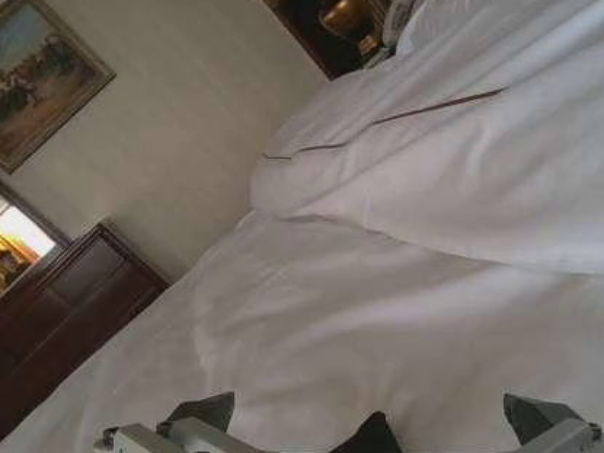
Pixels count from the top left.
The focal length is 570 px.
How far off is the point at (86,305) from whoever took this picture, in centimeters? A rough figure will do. The depth is 297 cm.
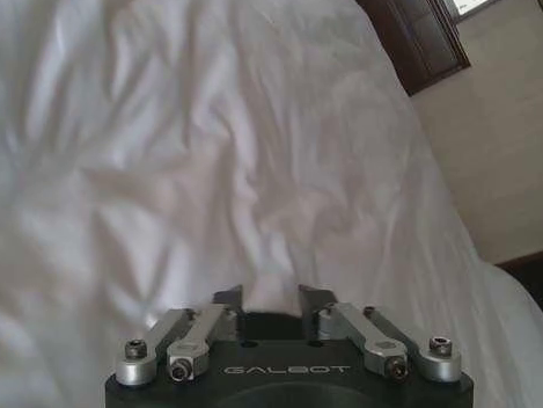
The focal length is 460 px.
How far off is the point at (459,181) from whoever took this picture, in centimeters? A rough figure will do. The depth is 353 cm.
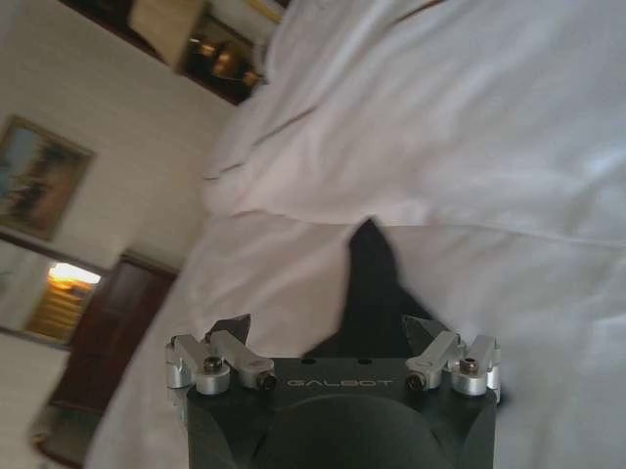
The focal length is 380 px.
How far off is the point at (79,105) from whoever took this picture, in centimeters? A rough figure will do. The depth is 308 cm.
